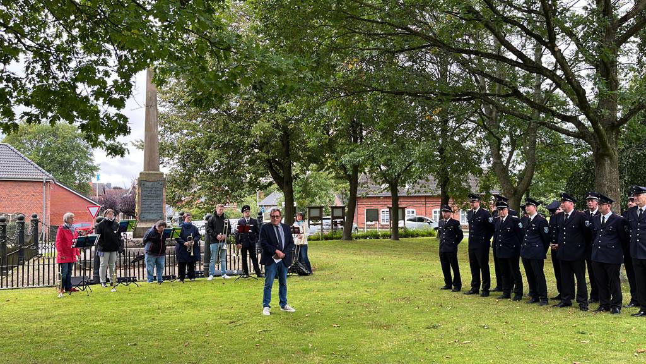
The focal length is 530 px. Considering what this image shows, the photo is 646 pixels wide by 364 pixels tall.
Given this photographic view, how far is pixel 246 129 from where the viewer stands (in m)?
28.2

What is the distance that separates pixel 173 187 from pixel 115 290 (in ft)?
61.1

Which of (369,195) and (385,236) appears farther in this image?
(369,195)

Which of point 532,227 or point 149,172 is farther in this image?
point 149,172

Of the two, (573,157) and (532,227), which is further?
(573,157)

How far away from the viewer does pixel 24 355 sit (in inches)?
264

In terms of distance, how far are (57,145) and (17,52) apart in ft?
225

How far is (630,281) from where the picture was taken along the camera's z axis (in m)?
10.0

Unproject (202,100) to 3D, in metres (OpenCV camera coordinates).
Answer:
(-1.91, -1.29, 8.43)

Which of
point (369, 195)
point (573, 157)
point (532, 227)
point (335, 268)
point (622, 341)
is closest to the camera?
point (622, 341)

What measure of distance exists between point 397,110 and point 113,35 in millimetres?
8321

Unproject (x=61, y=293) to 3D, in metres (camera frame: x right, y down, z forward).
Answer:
(-5.65, 2.41, 11.48)

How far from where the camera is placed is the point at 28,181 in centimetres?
4025

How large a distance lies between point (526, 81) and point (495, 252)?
17.9 feet

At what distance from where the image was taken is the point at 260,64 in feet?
24.4

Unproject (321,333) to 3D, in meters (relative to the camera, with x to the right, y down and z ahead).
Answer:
(-0.02, 2.20, 7.72)

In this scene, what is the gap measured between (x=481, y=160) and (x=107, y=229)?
661 inches

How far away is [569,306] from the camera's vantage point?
984 centimetres

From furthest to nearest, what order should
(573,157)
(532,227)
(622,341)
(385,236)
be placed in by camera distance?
(385,236) > (573,157) > (532,227) > (622,341)

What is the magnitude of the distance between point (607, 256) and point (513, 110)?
7015mm

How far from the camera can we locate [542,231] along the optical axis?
10289 millimetres

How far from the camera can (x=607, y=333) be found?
24.7ft

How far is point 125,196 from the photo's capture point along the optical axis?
67750mm
